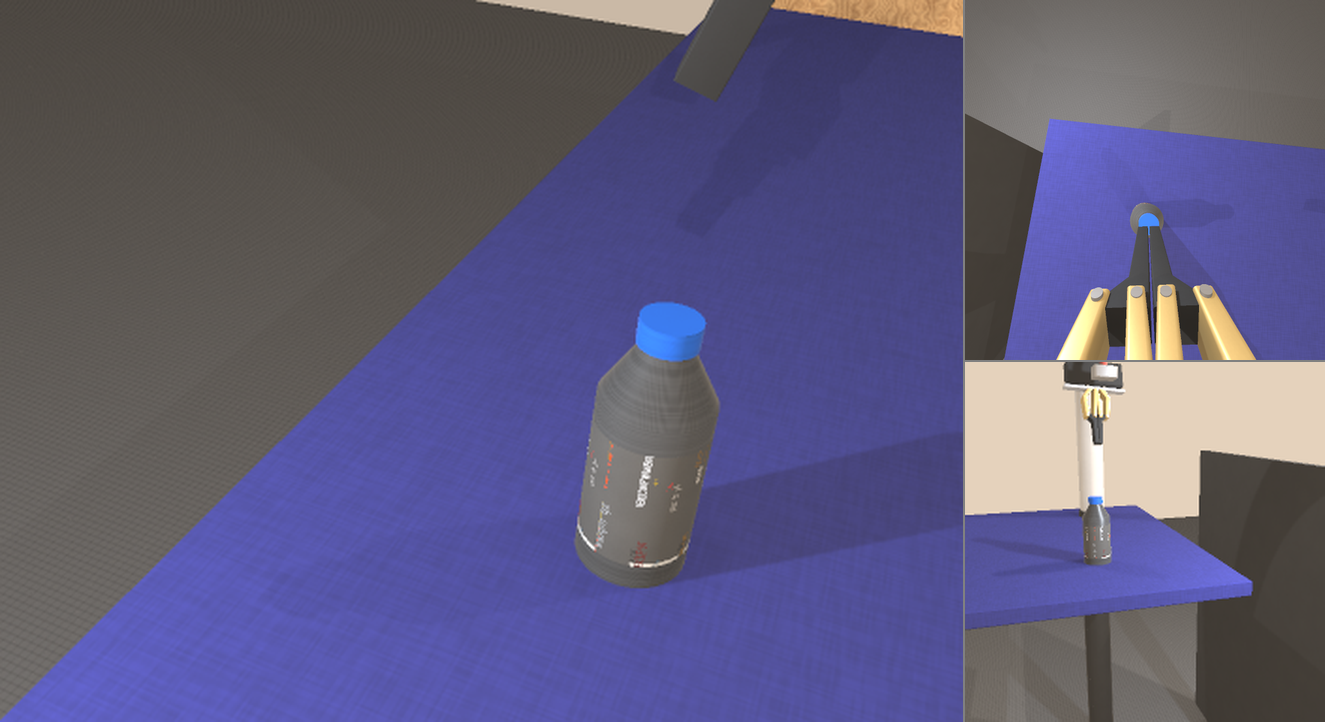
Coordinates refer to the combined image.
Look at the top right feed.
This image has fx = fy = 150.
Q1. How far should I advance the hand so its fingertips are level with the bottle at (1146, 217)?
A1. In the pointing direction, the distance still to close between the jaws and the bottle at (1146, 217) is 10.4 centimeters.

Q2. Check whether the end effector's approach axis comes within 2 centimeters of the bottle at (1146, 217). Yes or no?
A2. no

